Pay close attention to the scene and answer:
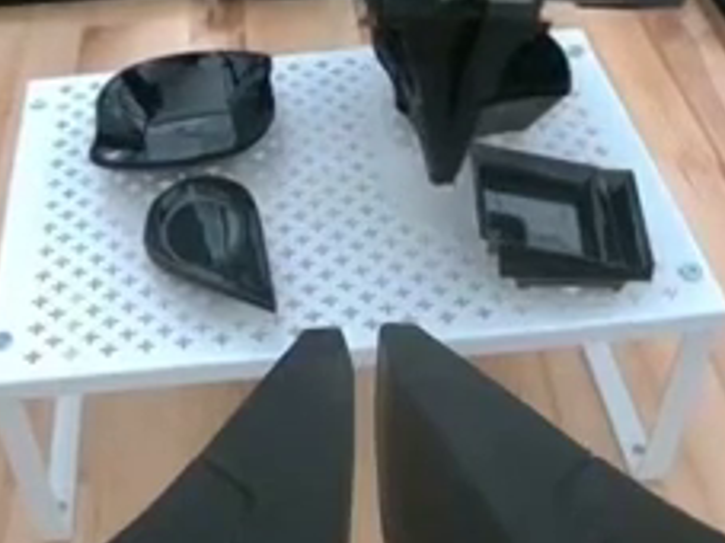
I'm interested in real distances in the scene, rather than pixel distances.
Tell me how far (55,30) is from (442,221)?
1.612 feet

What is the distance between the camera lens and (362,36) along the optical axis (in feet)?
2.71

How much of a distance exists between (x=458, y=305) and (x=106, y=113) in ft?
0.65

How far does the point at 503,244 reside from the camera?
0.44m

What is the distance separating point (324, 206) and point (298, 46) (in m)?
0.36

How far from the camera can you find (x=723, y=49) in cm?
81.3

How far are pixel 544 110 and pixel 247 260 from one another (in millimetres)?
170

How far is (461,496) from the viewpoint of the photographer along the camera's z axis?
75 mm

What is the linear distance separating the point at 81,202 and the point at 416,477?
434 mm

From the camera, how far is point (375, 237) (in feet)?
1.57

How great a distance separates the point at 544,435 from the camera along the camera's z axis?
8.1 cm

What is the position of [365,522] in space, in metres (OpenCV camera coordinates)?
(0.000, 0.023, 0.097)

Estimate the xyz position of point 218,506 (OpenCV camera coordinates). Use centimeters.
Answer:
(-0.9, 1.5, 6.7)

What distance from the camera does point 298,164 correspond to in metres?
0.52

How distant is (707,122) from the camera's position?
2.469ft

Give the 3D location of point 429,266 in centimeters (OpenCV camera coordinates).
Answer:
(2.8, -0.3, 46.7)

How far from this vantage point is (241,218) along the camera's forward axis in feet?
1.49
